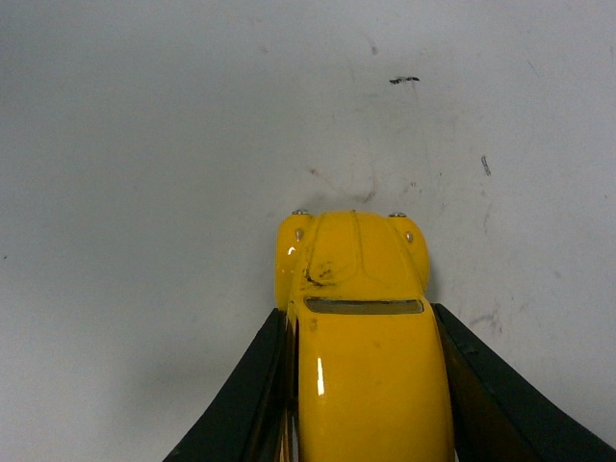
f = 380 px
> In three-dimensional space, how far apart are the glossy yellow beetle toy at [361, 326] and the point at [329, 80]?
4.6in
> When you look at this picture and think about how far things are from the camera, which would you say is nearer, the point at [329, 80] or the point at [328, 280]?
Going with the point at [328, 280].
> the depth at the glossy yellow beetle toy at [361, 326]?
About 3.3in from the camera.
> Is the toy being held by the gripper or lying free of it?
It is held between the gripper's two fingers.
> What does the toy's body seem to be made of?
Painted metal or hard plastic
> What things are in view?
A yellow toy car, two black gripper fingers and a scuffed pale grey surface are in view.
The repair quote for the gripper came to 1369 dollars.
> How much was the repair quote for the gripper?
1369 dollars
